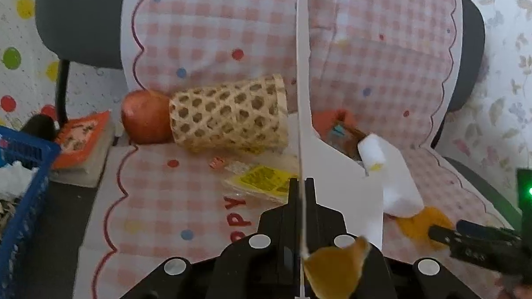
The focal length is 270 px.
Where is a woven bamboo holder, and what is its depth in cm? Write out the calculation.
Pixel: (244, 113)
Opposite edges: (227, 84), (229, 148)
Size in the image = √((229 − 227)² + (148 − 84)²) = 64 px
True size ≈ 7.3 cm
Depth = focal length × true size ÷ size in the image = 270 × 7.3 ÷ 64 = 30.8 cm
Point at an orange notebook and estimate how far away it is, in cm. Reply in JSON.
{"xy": [79, 135], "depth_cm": 23.6}
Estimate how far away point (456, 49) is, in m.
0.465
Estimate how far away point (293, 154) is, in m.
0.331
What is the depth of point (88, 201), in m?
0.197
